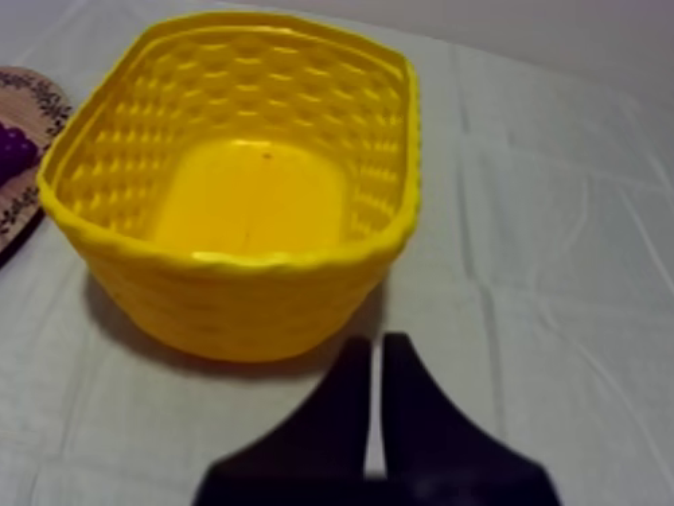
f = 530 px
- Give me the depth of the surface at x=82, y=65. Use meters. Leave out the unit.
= 0.456
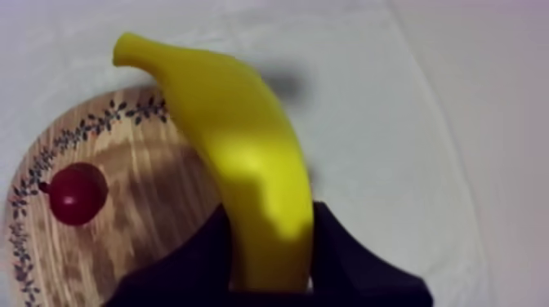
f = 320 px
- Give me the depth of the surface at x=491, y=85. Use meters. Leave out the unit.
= 0.300
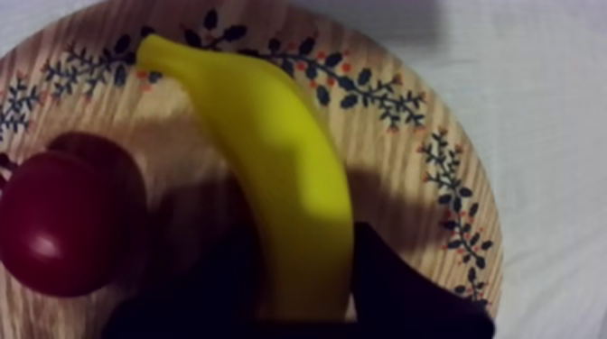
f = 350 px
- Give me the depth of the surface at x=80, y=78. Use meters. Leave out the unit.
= 0.101
